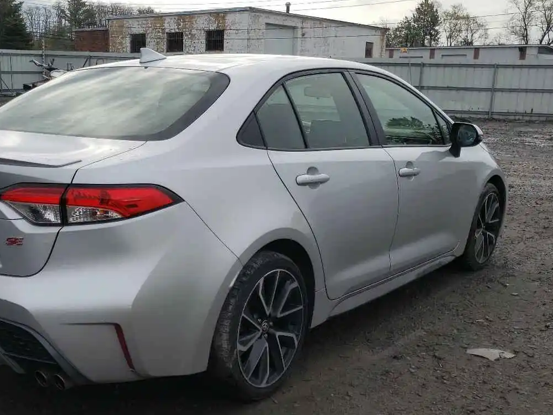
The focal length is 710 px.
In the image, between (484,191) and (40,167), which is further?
(484,191)

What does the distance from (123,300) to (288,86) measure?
1.65 metres

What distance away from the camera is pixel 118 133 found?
3113 mm

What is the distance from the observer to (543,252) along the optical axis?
21.9ft

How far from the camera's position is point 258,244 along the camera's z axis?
10.4 feet

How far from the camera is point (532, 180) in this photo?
1162 cm

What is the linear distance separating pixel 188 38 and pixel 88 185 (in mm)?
48735

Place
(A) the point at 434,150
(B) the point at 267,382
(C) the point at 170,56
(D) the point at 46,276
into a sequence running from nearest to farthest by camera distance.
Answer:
1. (D) the point at 46,276
2. (B) the point at 267,382
3. (C) the point at 170,56
4. (A) the point at 434,150

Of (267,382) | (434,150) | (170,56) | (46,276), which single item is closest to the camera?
(46,276)

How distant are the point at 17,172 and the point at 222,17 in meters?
47.0

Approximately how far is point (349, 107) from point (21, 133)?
1905 mm

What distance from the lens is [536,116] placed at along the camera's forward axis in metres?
27.1

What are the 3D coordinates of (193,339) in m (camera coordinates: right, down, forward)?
(-0.34, 0.55, 2.89)

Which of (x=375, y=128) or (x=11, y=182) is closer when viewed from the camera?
(x=11, y=182)

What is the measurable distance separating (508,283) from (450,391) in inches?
85.8

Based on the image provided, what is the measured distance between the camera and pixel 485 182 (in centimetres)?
553

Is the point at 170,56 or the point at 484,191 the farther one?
the point at 484,191

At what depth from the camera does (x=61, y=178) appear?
8.61 ft

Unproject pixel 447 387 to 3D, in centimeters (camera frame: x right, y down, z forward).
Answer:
(89, 94, 373)

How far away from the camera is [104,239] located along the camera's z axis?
2.62 metres

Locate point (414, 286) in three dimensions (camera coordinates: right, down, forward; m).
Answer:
(1.04, 0.61, 5.47)

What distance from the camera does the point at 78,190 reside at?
2.63 metres

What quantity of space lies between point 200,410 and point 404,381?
1138 mm
